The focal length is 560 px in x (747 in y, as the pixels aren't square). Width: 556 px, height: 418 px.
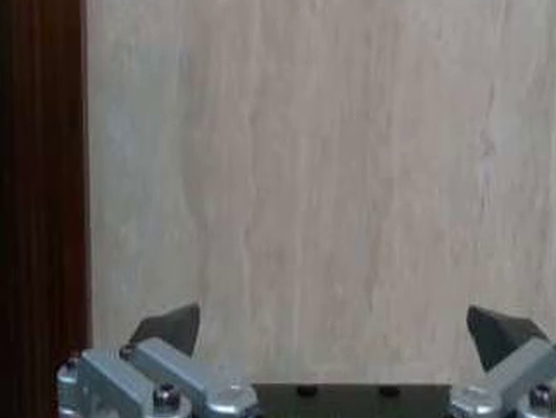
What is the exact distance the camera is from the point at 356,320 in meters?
0.532

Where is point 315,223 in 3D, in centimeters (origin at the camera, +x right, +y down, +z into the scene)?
(3.4, 0.9, 50.9)

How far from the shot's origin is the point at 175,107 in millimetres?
480

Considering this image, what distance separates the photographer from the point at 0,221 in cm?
57.8

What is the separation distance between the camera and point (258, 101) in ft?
1.583

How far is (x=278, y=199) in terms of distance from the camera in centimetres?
50.2

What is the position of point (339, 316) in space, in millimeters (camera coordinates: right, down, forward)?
(57, 74, 529)

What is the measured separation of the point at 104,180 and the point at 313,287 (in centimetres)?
19.8

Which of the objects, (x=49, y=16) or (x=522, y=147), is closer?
(x=49, y=16)

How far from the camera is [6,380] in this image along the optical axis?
1.971 ft

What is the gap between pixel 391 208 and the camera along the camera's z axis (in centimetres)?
51.3

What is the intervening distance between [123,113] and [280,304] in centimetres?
18.9

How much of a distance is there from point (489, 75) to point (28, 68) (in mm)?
395

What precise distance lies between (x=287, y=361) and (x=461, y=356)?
0.566 feet

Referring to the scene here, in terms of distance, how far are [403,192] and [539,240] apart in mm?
144

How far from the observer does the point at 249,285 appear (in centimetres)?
51.4

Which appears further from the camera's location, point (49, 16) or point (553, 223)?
point (553, 223)

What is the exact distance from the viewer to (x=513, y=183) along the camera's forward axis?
51.9 centimetres

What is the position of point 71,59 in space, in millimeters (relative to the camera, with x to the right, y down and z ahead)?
(-168, -92, 456)

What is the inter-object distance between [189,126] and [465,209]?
0.856 ft
